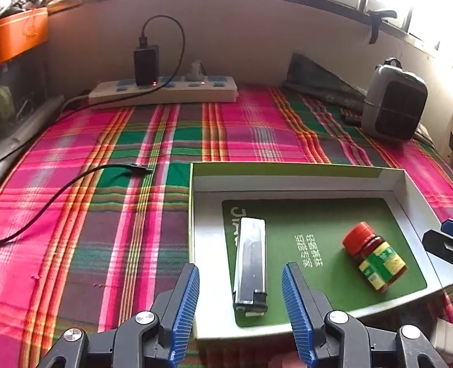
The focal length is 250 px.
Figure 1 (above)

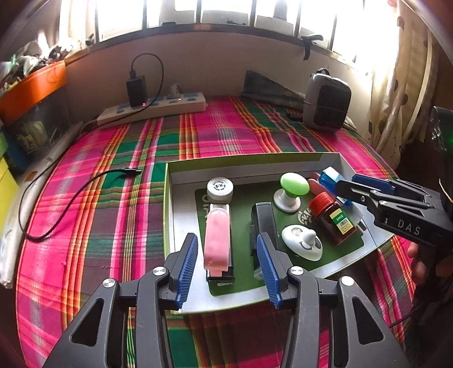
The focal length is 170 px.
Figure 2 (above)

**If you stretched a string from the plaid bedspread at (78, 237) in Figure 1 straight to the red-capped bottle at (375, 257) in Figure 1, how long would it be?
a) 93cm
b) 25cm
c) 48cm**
b

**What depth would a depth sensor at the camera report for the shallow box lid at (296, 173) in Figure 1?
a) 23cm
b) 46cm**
a

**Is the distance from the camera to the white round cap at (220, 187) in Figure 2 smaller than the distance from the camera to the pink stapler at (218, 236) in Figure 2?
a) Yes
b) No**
b

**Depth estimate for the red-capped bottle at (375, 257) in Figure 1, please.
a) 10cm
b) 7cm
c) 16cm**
c

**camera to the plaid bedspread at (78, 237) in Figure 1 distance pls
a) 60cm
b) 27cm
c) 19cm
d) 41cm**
c

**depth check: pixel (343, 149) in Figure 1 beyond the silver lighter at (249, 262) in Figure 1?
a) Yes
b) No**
a

